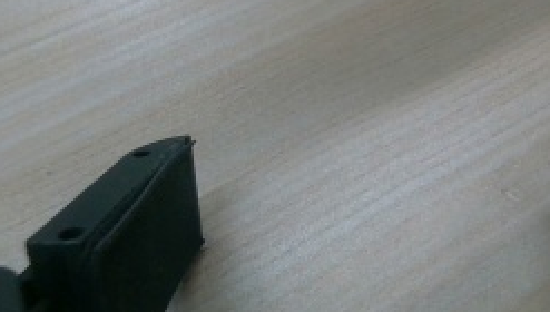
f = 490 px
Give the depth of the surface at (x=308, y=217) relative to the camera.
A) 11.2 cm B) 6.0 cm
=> A)
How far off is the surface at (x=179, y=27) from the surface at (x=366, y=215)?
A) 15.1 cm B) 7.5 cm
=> B)
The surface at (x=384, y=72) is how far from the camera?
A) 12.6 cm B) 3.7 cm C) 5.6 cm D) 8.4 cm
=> A)
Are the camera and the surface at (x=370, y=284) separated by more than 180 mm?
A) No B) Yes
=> A)
